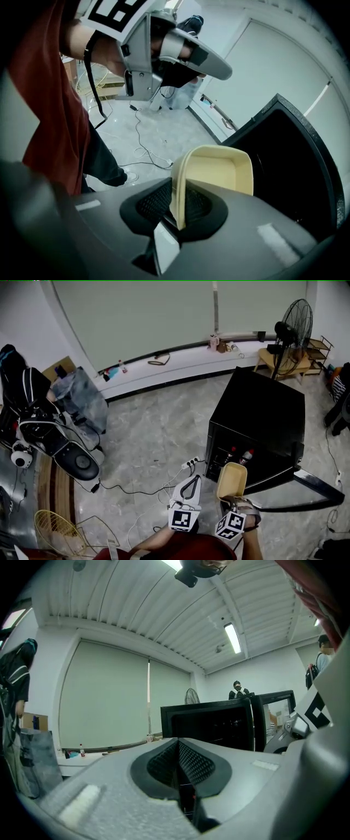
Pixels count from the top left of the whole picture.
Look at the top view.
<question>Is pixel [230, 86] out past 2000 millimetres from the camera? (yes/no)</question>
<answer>No</answer>
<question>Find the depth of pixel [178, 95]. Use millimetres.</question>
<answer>1459 millimetres</answer>
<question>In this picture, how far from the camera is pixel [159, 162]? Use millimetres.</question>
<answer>957 millimetres</answer>
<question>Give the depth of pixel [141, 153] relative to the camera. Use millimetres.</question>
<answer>929 millimetres</answer>
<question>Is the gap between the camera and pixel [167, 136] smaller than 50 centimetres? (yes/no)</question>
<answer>No</answer>
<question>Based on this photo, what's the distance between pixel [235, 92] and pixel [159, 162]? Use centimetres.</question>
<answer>174.3 centimetres</answer>
